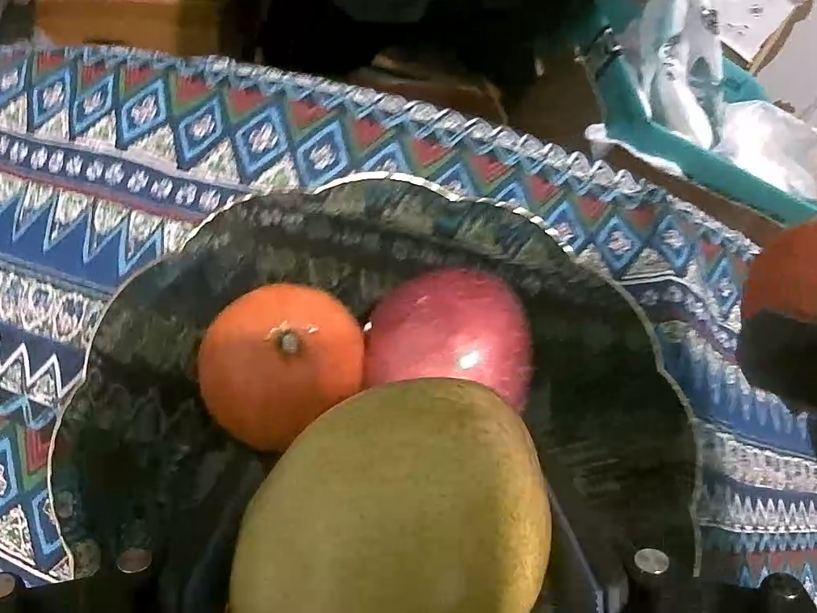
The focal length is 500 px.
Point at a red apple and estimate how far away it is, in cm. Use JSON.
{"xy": [448, 322], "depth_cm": 16.9}
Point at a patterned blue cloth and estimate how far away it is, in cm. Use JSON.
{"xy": [22, 176], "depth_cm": 20.9}
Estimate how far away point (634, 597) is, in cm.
6.8
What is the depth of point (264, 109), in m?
0.248
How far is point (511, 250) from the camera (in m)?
0.214
